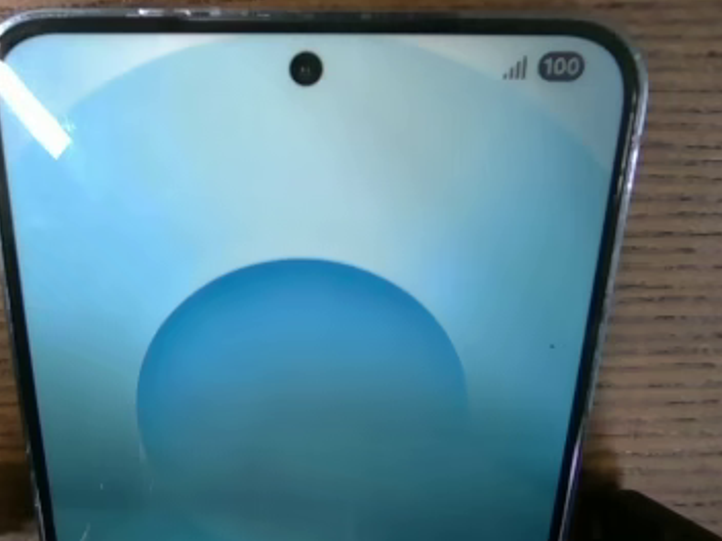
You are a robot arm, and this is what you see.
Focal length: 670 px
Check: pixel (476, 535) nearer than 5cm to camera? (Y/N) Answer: N
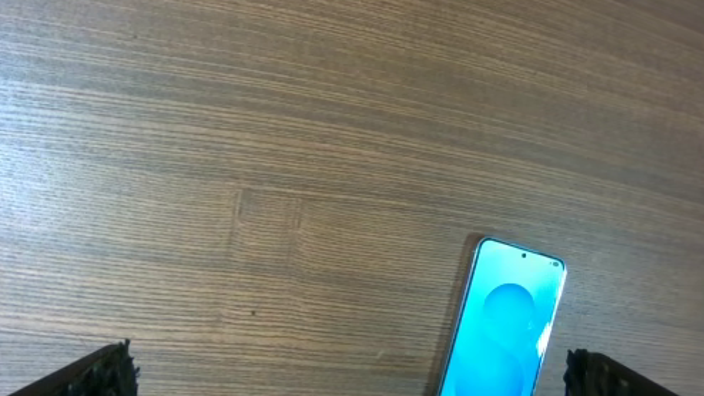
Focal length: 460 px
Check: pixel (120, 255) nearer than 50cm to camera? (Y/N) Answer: Y
